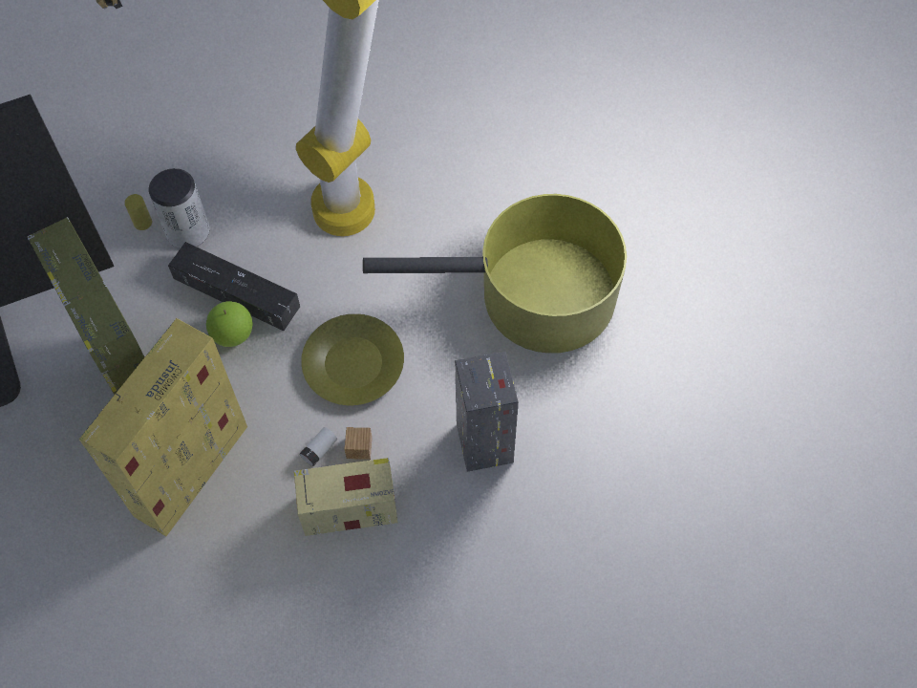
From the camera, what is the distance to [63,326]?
5.909 feet

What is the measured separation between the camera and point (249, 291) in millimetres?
1779

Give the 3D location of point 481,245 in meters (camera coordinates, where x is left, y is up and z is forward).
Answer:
(-0.035, 0.149, 1.859)

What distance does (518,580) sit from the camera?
5.309 ft

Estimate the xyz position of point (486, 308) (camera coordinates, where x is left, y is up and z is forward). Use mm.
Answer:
(-41, 52, 1802)

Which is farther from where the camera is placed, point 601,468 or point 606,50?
point 606,50

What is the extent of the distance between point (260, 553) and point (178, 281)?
0.45m

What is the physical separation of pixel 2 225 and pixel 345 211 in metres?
0.50

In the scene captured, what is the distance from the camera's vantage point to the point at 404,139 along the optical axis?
195.2 centimetres

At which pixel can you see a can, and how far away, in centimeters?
(179, 207), 176.2 centimeters

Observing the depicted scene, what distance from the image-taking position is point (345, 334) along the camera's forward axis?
70.19 inches

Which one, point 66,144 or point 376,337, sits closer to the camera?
point 376,337

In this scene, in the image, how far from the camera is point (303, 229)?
187.5 centimetres

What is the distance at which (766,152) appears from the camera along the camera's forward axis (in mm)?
1934

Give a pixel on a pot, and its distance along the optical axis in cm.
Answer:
(540,271), 183.2 cm

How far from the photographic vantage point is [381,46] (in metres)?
2.04

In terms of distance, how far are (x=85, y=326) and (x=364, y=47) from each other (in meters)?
0.47

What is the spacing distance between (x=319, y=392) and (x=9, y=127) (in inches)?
21.62
